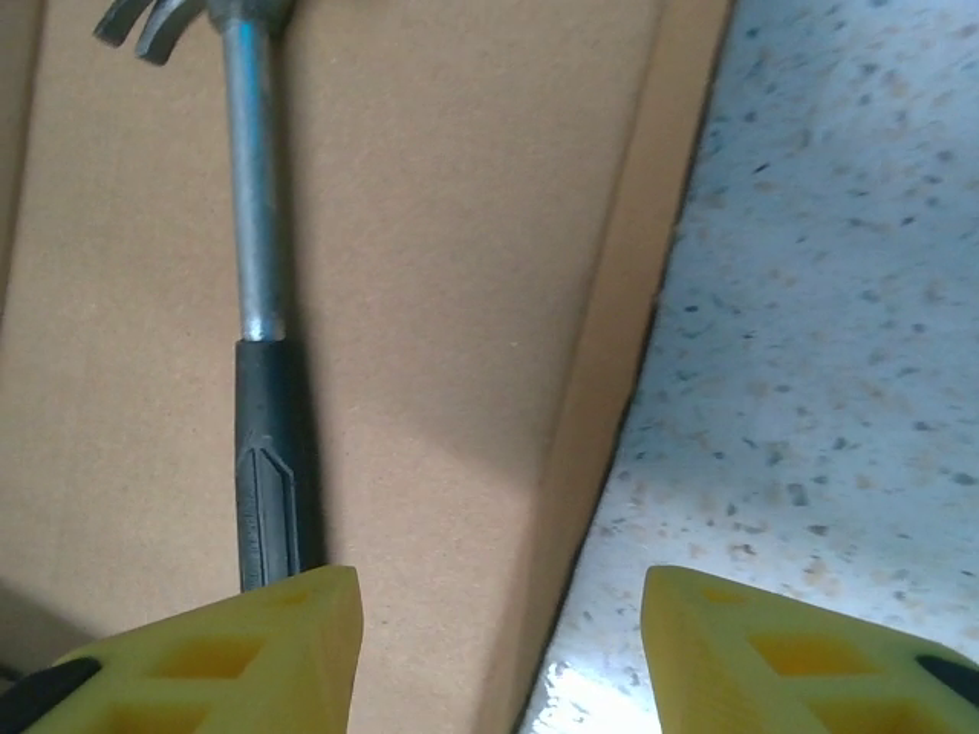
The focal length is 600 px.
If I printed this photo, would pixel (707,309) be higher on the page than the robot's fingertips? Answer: Yes.
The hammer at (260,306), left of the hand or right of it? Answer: Should be left.
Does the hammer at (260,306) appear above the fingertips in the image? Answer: Yes.
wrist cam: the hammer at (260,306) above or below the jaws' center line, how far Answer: The hammer at (260,306) is 26 mm up.
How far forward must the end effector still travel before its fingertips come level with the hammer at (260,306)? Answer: That'd be 60 mm.
